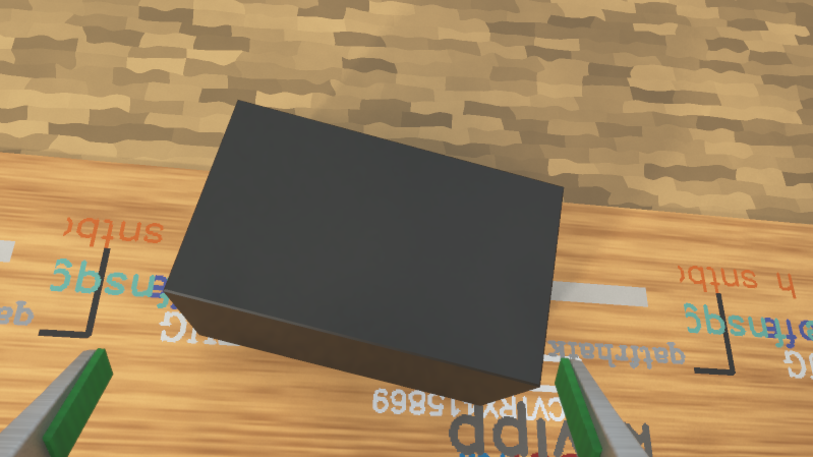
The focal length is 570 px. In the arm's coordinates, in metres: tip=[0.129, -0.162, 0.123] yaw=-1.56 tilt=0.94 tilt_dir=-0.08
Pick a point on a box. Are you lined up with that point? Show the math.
Box: at (370, 258)
Spot straight below the gripper: (317, 417)
Error right in the picture ≈ 0.017 m
Error up in the picture ≈ 0.056 m
Picture right, in the arm's axes = (cos(yaw), sin(yaw)) = (cos(-1.56), sin(-1.56)) = (0.011, -1.000)
Picture up, in the arm's axes = (-sin(yaw), cos(yaw)) = (1.000, 0.011)
Move = error right * picture right + error up * picture up = 0.017 * (0.011, -1.000) + 0.056 * (1.000, 0.011) = (0.056, -0.016) m
Goal = tip + move = (0.129, -0.162) + (0.056, -0.016) = (0.185, -0.178) m
Length of the move = sqrt(0.056^2 + (-0.016)^2) = 0.058 m
Lined up (within 0.02 m)? 0.058 >= 0.02, so no
